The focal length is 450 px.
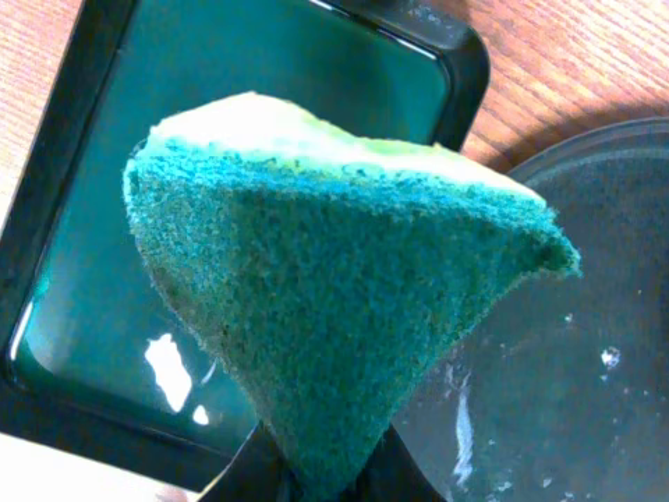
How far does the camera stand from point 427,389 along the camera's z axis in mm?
280

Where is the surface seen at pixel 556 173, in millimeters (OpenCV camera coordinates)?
(132, -46, 272)

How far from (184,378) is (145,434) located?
1.48 inches

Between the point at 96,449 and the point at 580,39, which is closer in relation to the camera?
the point at 96,449

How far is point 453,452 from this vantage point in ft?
0.943

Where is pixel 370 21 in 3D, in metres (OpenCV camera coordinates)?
(0.019, -0.123, 0.243)

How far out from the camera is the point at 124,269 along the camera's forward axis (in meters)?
0.246

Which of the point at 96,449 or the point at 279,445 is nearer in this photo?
the point at 279,445

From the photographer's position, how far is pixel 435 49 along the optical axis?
243mm

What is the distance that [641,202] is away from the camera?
283 millimetres

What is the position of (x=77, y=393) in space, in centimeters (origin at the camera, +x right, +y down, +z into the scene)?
(-14.5, 8.1, 25.0)

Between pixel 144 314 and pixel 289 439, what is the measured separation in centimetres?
21.0

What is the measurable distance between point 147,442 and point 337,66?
0.234m

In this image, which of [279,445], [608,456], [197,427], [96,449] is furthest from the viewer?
[608,456]

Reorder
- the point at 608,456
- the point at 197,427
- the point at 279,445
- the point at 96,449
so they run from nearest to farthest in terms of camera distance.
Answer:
the point at 279,445 → the point at 96,449 → the point at 197,427 → the point at 608,456

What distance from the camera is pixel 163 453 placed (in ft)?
0.806

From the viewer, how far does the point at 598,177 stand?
277mm

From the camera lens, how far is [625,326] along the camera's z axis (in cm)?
29.1

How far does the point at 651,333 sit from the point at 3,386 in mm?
387

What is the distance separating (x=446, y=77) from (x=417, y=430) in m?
0.211

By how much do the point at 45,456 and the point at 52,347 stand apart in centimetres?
6.7

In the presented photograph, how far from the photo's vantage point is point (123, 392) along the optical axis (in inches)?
10.00
